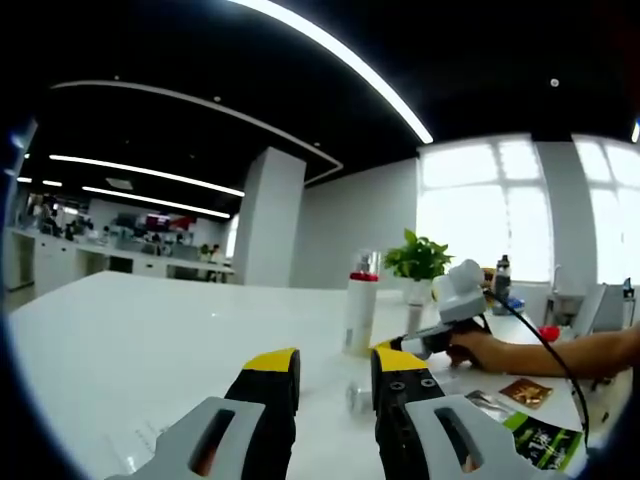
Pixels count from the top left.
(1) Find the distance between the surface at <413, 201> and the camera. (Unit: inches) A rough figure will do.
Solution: 96
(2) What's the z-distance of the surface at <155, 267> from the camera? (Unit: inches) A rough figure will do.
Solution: 62
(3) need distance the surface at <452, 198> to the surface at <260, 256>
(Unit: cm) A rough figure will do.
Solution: 251
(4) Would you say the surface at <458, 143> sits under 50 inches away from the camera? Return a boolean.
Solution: false
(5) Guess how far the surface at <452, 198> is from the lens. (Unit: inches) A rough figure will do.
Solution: 83
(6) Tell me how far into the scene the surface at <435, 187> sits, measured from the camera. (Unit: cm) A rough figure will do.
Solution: 226
